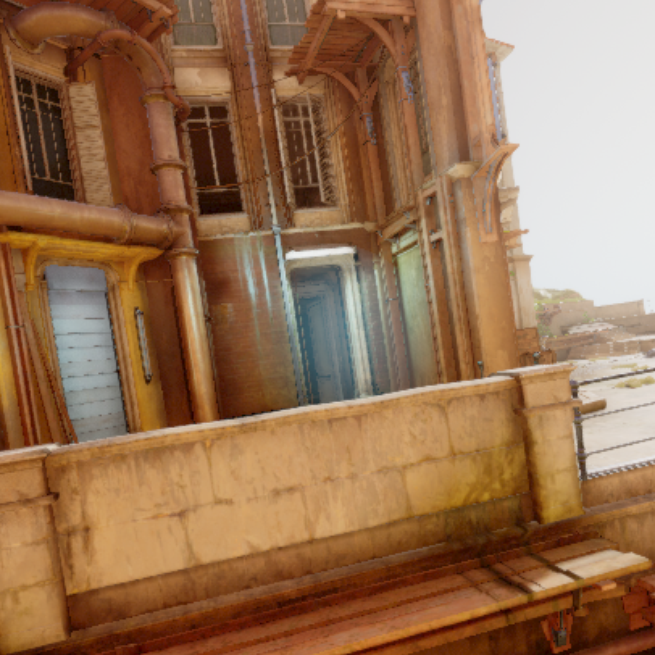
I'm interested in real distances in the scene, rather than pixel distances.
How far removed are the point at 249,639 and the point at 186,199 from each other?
961cm

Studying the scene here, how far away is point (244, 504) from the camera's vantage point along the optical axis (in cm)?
428

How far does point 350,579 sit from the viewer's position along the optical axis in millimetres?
4301

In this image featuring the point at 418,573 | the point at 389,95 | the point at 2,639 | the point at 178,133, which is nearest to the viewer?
the point at 2,639

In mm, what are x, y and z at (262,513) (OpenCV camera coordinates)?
(-563, 1625, 4304)

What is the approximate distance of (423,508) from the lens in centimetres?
465

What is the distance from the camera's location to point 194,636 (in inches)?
155

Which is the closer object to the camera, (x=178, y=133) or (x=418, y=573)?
(x=418, y=573)

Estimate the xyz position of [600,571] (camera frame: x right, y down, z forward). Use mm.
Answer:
(2294, 2061, 4138)

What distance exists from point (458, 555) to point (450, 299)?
630 centimetres

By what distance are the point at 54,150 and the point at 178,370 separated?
5.03 metres

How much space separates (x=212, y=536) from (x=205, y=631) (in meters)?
0.75

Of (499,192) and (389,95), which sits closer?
(499,192)

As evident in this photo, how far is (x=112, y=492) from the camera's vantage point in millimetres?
4048

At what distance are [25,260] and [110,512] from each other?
679 centimetres

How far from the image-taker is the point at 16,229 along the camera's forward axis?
29.8ft

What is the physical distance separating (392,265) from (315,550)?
8901 millimetres

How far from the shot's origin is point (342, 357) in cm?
1483

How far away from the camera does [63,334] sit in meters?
9.88

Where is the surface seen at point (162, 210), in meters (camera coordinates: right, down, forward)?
(-3.38, -2.32, 10.85)

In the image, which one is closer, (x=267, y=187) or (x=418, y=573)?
(x=418, y=573)

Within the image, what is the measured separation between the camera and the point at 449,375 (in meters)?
10.1

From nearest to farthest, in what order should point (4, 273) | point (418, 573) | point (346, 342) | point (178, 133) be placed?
point (418, 573) < point (4, 273) < point (178, 133) < point (346, 342)
